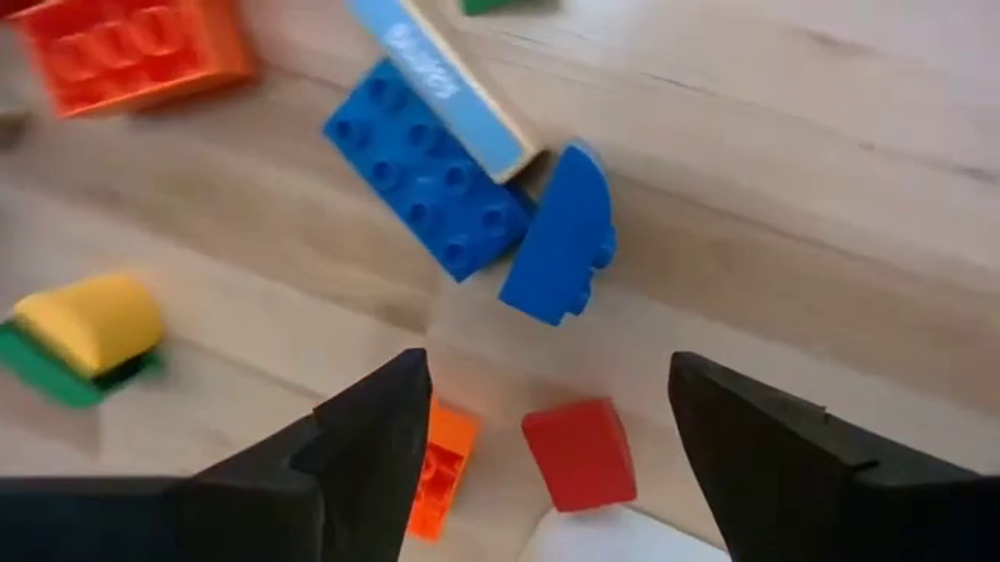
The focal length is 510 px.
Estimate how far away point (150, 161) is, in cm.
19.3
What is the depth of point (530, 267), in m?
0.143
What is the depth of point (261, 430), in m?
0.229
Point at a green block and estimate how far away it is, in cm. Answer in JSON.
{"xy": [42, 372], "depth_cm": 19.7}
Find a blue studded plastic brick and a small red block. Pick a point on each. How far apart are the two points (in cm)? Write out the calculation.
Blue studded plastic brick: at (460, 211), depth ≈ 15.3 cm
Small red block: at (574, 434), depth ≈ 17.5 cm
Offset in the image plane ≈ 8.2 cm
Depth offset = 17.5 − 15.3 = 2.2 cm
Total distance = √(offset in the image plane² + depth offset²) = √(8.2² + 2.2²) = 8.5 cm
